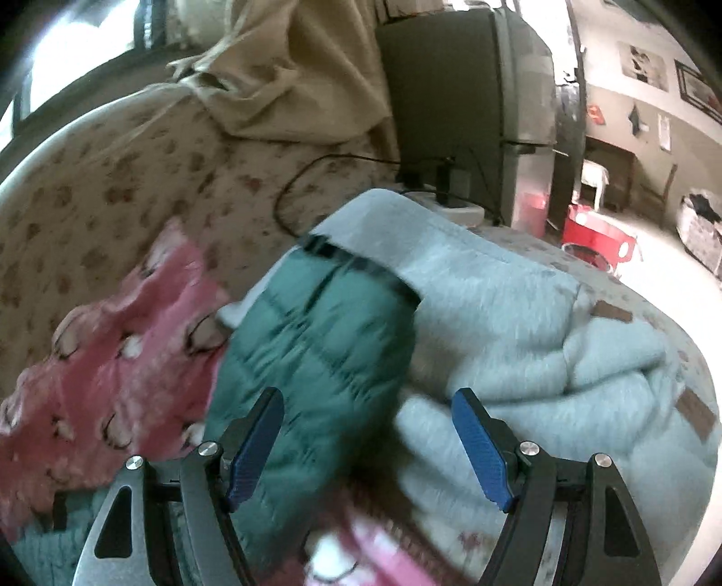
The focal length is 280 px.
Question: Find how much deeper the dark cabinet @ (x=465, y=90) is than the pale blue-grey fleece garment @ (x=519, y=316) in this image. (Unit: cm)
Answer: 30.1 centimeters

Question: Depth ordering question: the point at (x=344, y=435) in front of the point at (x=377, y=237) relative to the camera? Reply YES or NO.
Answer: YES

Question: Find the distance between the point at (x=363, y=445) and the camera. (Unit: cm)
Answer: 14.0 centimeters

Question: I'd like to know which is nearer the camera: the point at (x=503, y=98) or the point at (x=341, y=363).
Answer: the point at (x=341, y=363)

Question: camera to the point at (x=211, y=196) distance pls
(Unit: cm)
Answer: 30.0 centimeters

